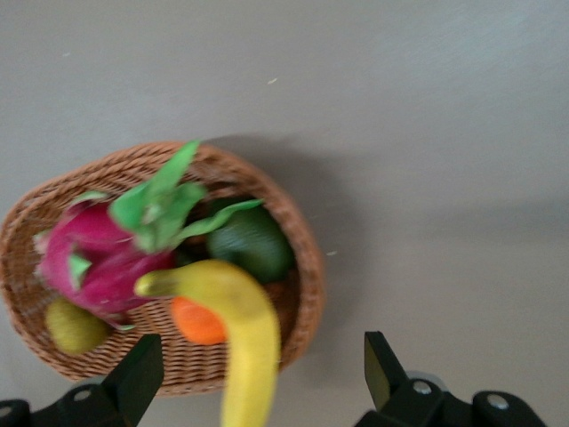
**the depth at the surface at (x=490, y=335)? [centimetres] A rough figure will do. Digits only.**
33

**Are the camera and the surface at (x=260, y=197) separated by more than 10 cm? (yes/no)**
yes

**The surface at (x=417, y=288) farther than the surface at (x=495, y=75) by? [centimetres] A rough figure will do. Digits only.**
6

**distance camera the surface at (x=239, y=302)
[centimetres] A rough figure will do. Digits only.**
25

